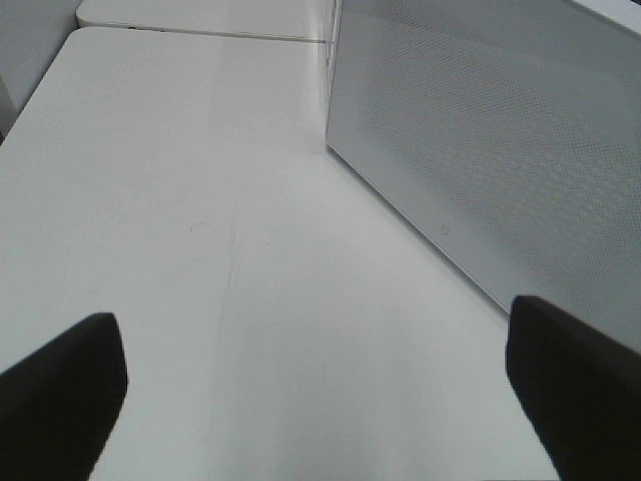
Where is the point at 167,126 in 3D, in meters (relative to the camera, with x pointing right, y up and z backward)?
(-0.169, 0.103, -0.555)

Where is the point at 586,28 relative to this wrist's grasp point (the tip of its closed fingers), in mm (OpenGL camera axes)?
(145, 135, -150)

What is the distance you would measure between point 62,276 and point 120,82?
0.285 metres

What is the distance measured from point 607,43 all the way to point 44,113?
54.3 centimetres

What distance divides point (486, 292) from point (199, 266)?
0.824ft

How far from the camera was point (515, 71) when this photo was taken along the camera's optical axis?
318mm

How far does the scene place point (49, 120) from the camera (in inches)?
21.57

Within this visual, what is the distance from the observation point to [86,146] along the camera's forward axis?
1.719 ft

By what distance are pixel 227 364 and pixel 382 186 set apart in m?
0.227

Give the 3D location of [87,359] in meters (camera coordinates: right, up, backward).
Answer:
(-0.048, -0.029, -0.103)

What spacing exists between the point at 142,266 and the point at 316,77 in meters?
0.341

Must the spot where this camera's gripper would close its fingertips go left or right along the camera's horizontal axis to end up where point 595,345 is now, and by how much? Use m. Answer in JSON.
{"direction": "right", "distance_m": 0.052}

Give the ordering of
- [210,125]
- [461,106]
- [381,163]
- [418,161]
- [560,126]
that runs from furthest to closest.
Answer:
[210,125], [381,163], [418,161], [461,106], [560,126]

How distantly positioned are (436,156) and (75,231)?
0.324 m

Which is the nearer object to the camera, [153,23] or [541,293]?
[541,293]

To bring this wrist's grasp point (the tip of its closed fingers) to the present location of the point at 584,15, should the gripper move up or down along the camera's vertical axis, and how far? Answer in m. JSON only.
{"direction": "up", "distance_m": 0.141}

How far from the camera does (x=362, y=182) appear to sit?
0.517 metres

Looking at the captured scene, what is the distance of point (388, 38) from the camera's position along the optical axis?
399 millimetres

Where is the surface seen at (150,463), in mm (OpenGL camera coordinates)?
(-109, -159, -325)

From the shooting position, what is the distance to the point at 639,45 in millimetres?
252

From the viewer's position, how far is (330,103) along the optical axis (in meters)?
0.503

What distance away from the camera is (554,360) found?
0.332ft

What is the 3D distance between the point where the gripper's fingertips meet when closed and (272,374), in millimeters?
267

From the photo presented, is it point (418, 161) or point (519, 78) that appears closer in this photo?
point (519, 78)

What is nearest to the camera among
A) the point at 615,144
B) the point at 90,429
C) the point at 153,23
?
the point at 90,429

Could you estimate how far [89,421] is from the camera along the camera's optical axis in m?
0.103

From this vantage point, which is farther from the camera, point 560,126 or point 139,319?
point 139,319
